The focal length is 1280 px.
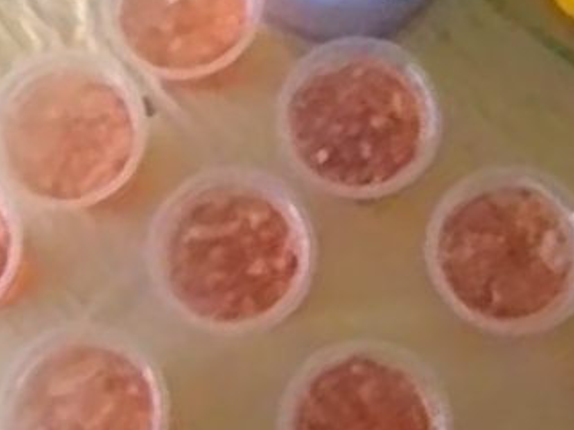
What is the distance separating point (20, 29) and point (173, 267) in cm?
21.9

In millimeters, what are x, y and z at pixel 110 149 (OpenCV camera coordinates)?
(-101, -38, 732)

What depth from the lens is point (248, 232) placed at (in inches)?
28.08

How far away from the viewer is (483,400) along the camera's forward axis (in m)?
0.780

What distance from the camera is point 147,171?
0.795 m

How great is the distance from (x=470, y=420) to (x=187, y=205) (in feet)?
0.724

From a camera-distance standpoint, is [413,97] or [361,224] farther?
[361,224]

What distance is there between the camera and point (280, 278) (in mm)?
707

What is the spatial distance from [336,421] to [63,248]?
0.688ft

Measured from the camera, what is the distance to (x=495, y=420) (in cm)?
77.8

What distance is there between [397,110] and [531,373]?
0.188 m

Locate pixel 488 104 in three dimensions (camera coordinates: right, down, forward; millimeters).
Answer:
(132, -72, 831)

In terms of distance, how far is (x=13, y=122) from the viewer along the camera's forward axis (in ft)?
2.373

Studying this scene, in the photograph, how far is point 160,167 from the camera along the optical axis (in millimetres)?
791

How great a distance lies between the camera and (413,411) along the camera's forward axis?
0.690m

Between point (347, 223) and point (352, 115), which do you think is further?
point (347, 223)

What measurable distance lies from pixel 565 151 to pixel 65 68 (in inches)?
12.80

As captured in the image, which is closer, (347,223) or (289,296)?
(289,296)

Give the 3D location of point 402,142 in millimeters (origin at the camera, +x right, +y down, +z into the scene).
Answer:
(65, -41, 718)

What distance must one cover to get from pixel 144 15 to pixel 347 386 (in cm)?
24.2

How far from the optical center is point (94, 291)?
79.9cm
